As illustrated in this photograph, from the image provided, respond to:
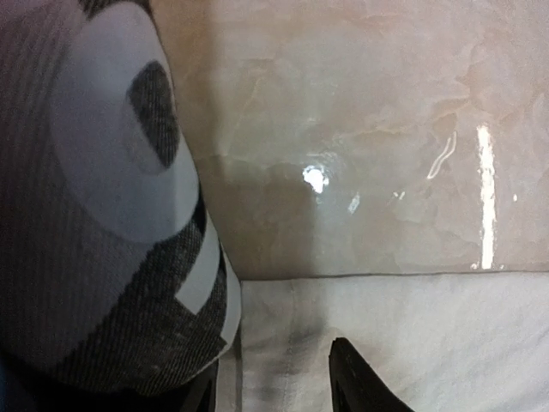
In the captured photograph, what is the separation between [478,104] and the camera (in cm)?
10.4

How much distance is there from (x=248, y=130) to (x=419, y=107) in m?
0.072

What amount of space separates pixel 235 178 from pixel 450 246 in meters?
0.093

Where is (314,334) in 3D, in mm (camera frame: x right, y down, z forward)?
(17, 54, 109)

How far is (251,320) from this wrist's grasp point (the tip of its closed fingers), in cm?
2.1

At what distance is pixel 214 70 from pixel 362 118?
2.50 inches

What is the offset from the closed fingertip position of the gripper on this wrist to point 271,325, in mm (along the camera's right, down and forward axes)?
(-1, -3, 18)

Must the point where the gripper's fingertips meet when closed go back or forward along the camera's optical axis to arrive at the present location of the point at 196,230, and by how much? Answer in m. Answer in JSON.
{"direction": "back", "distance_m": 0.045}

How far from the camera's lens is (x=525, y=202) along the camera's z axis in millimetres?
103

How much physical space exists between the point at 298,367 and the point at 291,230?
59mm

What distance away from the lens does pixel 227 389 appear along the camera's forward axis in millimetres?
111

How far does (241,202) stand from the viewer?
0.365 ft

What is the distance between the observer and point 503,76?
0.338 feet

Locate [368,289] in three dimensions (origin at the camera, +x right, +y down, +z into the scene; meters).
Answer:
(0.038, 0.035, 0.108)

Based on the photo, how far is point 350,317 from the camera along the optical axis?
108 millimetres

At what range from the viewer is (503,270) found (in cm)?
10.3

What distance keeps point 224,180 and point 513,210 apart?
131 mm

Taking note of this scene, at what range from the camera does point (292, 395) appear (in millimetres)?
109

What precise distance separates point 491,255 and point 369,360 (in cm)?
7.2

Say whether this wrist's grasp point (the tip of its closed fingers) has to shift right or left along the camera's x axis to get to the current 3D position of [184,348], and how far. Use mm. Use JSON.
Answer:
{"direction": "left", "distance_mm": 17}

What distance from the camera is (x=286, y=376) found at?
0.360 ft

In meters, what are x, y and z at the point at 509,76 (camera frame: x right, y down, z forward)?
(0.118, -0.062, 0.103)
